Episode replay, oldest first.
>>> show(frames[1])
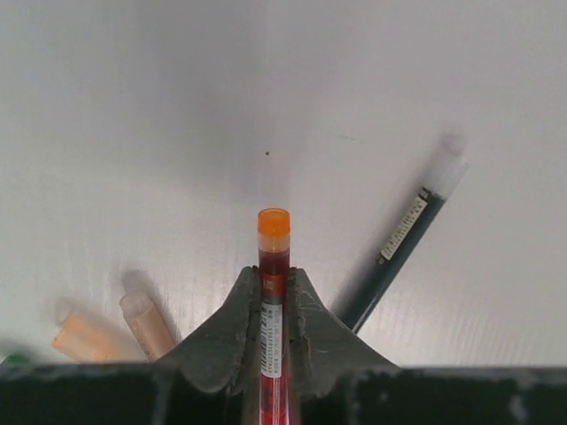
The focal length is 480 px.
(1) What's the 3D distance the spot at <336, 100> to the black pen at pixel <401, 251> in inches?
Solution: Roughly 2.4 in.
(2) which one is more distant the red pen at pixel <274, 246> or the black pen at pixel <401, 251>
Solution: The black pen.
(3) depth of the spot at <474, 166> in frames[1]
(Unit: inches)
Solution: Roughly 6.7 in.
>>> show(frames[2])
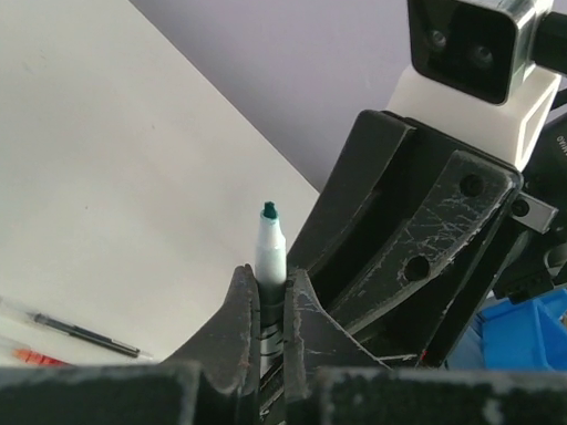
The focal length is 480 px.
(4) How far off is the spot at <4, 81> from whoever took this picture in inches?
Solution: Roughly 19.8 in.
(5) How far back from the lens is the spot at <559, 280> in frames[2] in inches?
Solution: Roughly 11.2 in.
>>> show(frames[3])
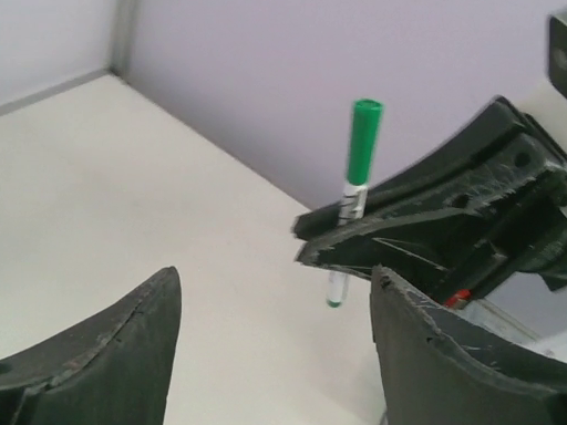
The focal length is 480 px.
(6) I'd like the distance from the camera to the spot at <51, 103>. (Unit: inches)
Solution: Roughly 30.7 in.
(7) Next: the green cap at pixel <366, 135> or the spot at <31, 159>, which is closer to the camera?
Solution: The green cap at pixel <366, 135>.
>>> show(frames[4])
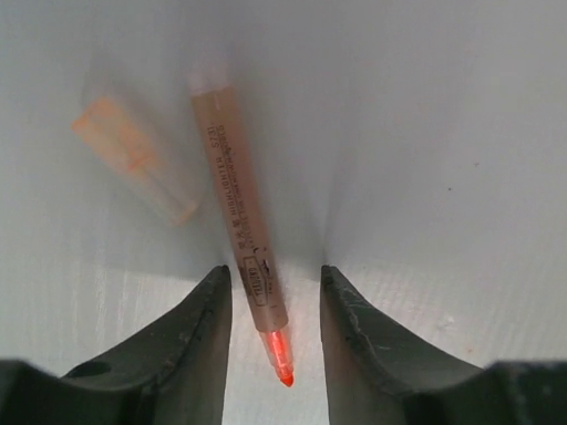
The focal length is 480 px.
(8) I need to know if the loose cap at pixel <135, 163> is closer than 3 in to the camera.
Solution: No.
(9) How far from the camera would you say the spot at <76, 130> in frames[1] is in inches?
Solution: Roughly 5.9 in.
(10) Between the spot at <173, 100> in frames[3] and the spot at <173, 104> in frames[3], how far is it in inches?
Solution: Roughly 0.4 in.
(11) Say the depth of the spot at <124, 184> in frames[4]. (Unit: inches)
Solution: Roughly 5.5 in.
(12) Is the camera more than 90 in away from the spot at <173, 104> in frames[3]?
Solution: No.
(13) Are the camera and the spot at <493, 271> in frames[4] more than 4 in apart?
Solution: Yes.
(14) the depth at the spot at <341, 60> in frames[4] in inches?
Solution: Roughly 5.1 in.
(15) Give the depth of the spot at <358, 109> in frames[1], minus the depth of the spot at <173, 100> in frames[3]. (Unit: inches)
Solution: -30.3 in.
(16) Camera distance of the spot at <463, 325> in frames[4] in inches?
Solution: Roughly 6.4 in.
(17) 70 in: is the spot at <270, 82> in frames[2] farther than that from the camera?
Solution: No.
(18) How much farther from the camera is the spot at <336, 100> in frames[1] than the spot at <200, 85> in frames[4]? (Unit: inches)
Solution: 1.0 in.
